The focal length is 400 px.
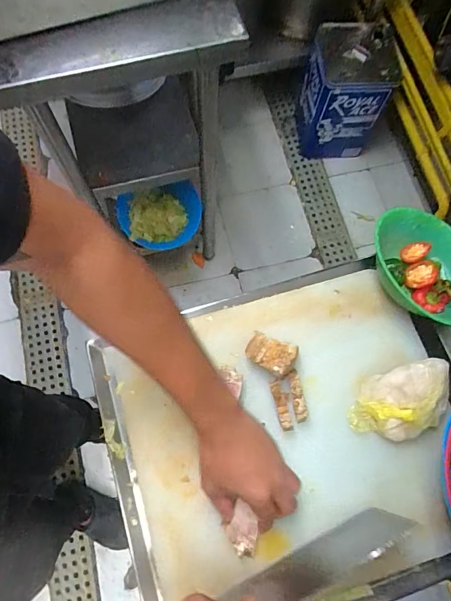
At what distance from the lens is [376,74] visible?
1.21m

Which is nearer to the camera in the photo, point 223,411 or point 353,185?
point 223,411

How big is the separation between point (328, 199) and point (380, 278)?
1.00m

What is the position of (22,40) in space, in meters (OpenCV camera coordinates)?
(-0.280, -0.358, 0.553)

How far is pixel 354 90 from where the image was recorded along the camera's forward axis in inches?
48.37

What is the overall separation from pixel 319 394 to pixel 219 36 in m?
0.51

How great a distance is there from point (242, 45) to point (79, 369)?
104.9cm

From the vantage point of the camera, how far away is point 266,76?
1.55 m

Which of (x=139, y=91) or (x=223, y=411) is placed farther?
(x=139, y=91)

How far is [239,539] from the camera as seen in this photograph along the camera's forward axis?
444 mm

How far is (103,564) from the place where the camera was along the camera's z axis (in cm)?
109.6

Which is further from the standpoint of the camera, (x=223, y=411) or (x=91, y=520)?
(x=91, y=520)

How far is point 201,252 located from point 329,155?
2.048 ft

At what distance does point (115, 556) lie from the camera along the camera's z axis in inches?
43.34

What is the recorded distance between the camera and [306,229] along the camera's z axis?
4.698 ft

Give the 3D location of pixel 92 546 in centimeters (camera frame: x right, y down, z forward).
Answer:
(-36.7, 67.8, 110.9)

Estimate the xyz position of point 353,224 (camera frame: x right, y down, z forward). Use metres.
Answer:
(0.447, -0.267, 1.410)

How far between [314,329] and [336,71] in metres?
1.10

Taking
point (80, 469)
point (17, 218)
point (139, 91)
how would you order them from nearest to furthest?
point (17, 218)
point (139, 91)
point (80, 469)

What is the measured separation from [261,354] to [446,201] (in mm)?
1104

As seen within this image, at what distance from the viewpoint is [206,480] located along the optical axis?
415mm

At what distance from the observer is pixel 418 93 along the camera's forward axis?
1.23 m

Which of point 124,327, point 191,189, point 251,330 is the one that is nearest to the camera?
point 124,327
